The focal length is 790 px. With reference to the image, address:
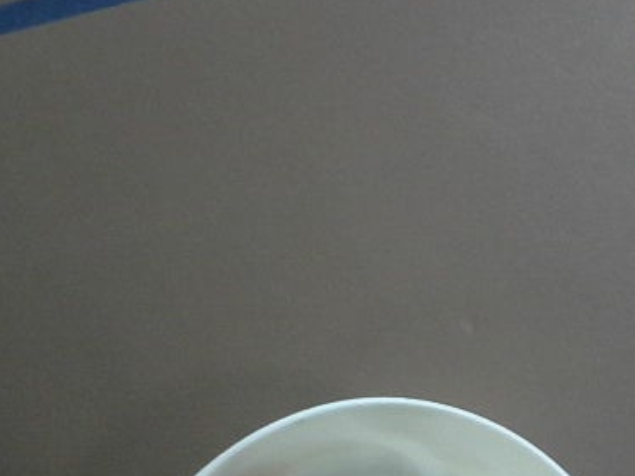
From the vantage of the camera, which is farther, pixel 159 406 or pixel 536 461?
pixel 159 406

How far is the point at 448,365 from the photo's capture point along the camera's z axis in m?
0.23

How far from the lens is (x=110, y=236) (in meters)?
0.24

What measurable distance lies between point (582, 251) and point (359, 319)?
0.237 ft

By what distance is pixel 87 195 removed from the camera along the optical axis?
244mm

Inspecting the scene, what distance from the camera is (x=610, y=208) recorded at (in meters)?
0.24

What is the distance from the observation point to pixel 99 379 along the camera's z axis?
23.1 cm

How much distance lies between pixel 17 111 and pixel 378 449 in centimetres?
14.7

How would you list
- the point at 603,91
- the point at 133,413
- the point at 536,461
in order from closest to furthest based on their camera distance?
the point at 536,461 < the point at 133,413 < the point at 603,91

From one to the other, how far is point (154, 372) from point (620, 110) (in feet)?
0.54

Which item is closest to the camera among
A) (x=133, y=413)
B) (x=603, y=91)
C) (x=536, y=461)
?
(x=536, y=461)

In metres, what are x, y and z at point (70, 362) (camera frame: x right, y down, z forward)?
(-0.069, 0.035, 0.232)

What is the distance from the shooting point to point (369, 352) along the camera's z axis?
232 millimetres

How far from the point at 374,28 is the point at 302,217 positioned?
0.07 m

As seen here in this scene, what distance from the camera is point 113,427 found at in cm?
22.8

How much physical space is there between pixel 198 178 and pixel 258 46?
4.7 centimetres

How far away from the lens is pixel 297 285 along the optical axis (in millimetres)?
237

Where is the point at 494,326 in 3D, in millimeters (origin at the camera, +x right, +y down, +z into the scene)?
(53, 27, 233)

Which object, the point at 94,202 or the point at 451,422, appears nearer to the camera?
the point at 451,422

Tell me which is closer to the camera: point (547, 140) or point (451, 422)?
point (451, 422)

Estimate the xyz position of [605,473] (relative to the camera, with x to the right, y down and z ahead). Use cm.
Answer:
(8.3, 6.8, 22.3)

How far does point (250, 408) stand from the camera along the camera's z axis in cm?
22.9

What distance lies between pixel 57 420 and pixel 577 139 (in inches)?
6.91
